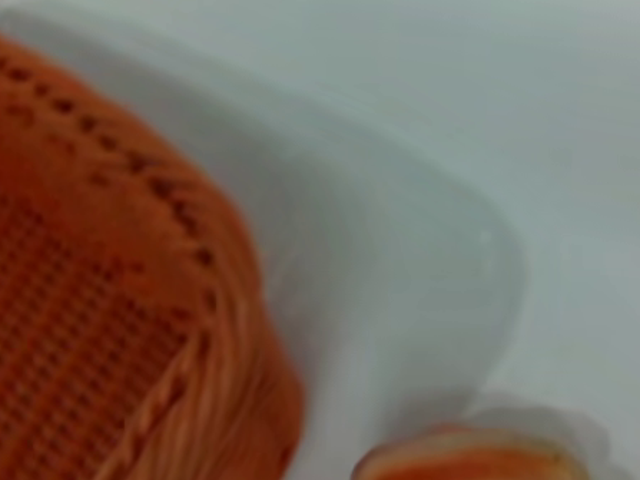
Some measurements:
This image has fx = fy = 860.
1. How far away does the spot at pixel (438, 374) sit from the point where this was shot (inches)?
10.8
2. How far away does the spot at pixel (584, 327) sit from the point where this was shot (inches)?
10.2
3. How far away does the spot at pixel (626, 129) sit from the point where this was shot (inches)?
10.6
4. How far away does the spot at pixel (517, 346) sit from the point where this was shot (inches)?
10.5
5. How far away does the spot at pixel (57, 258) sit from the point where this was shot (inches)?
13.4
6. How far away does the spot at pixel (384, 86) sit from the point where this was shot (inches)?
12.3
